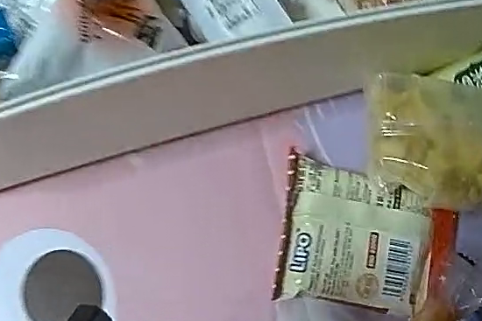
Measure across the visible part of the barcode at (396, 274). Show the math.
Physical size: about 2.7 cm
Edge pixels: (394, 297), (401, 239)
Size in the image = sqrt((401 - 394)^2 + (297 - 239)^2) = 58 px
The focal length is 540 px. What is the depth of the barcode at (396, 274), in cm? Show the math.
Distance = focal length * physical size / size in the image = 540 * 2.7 / 58 = 25.1 cm
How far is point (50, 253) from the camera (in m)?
0.237
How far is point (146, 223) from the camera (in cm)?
24.7
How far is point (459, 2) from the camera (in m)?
0.202
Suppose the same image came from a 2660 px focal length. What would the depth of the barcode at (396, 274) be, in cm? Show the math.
Distance = focal length * physical size / size in the image = 2660 * 2.7 / 58 = 123.8 cm
